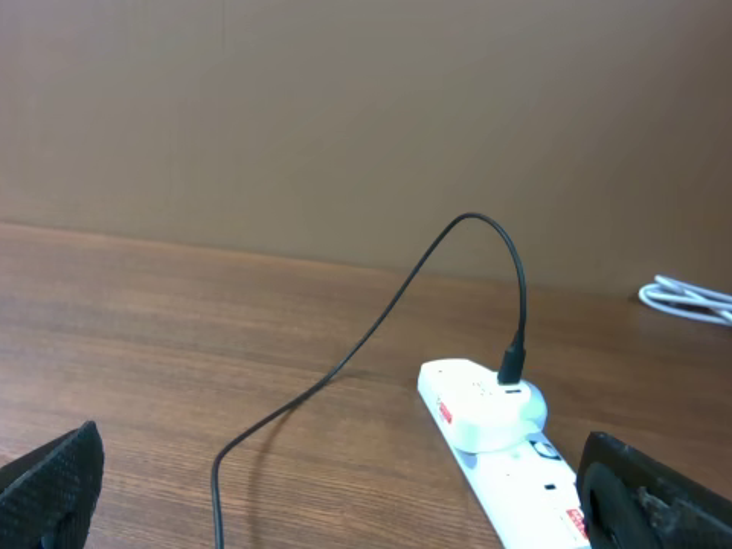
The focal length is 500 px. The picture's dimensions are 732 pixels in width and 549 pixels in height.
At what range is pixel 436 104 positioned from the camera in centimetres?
55.0

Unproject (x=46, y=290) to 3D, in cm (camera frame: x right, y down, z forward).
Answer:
(-33.6, 1.7, 50.1)

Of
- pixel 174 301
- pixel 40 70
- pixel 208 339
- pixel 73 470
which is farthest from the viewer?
pixel 40 70

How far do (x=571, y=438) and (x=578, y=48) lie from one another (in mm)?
385

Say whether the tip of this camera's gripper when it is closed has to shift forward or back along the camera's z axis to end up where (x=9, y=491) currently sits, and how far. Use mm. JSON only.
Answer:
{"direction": "back", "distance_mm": 28}

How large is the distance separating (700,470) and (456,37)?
1.453 feet

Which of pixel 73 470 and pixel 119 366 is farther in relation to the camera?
pixel 119 366

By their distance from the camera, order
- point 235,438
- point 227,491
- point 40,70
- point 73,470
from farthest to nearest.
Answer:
1. point 40,70
2. point 235,438
3. point 227,491
4. point 73,470

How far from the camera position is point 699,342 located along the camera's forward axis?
53.7 cm

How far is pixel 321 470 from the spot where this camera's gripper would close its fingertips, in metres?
0.252

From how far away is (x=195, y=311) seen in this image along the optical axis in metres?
0.493

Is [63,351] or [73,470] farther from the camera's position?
[63,351]

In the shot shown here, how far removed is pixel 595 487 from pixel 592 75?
535 millimetres

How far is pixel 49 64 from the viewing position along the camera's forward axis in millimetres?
565

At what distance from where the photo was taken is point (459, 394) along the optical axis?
332 millimetres

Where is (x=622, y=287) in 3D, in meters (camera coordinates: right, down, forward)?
(0.315, 0.016, 0.622)

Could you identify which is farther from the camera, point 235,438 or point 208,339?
point 208,339

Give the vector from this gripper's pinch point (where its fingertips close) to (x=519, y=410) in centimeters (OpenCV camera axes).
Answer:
(10.2, 5.2, 22.3)

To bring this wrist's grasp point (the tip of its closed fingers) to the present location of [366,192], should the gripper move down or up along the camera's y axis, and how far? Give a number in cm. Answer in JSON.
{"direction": "up", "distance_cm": 13.3}

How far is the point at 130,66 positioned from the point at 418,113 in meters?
0.339

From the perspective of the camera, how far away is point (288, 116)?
0.569 meters

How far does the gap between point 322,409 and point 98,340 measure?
216mm

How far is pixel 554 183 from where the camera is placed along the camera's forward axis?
576 mm

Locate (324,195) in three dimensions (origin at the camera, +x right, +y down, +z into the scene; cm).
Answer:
(-5.2, -9.6, 60.5)

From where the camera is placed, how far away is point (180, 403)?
370 millimetres

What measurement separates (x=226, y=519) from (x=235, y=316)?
9.23 inches

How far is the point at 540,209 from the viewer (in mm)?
590
